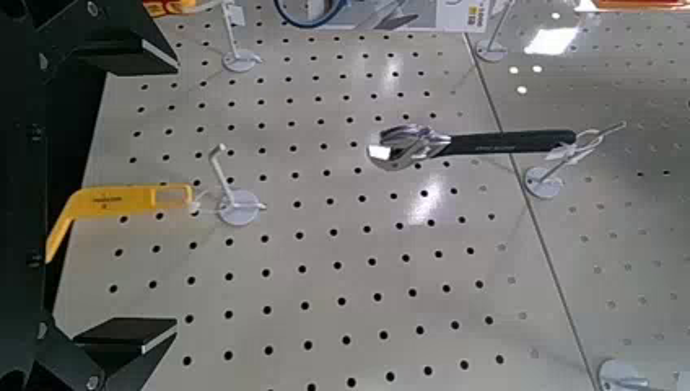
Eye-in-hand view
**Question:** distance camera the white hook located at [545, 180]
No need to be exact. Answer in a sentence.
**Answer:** It's 0.34m away.

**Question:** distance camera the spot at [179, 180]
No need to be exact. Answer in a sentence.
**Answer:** It's 0.31m away.

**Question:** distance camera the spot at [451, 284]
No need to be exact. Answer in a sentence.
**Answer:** It's 0.29m away.

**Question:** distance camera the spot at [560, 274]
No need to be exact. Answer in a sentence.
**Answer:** It's 0.30m away.

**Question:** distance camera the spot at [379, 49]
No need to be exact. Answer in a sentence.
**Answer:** It's 0.40m away.

